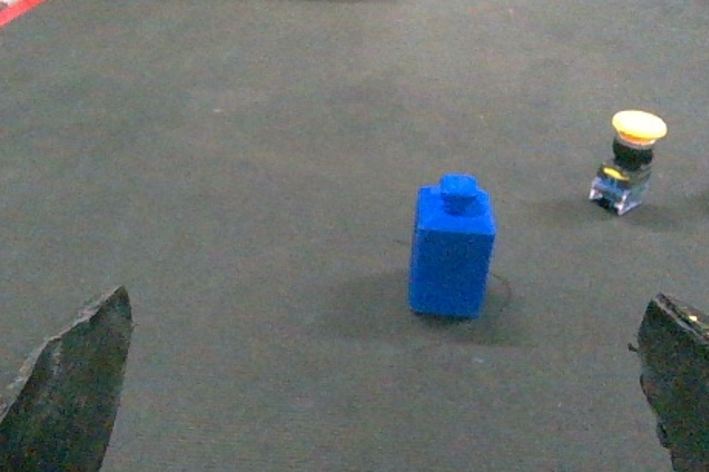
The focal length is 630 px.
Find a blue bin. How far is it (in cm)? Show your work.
Pixel: (456, 221)
Edges: (414, 240), (492, 249)
Span in the image = sqrt((492 - 414)^2 + (249 - 240)^2) = 79 px
Real span ≈ 4.7 cm
Depth = focal length * real span / span in the image = 630 * 4.7 / 79 = 37.5 cm
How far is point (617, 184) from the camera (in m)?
0.51
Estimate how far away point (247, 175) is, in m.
0.56
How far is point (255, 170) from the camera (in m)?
0.57
